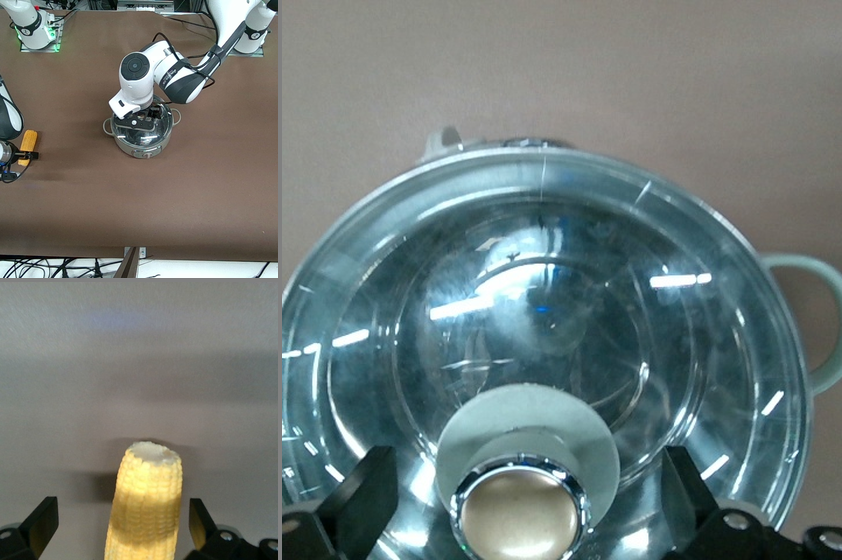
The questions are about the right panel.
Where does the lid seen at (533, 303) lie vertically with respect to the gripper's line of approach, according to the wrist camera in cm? 4.9 cm up.
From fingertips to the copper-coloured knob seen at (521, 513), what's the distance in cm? approx 2.6 cm
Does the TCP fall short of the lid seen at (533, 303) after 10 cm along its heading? no
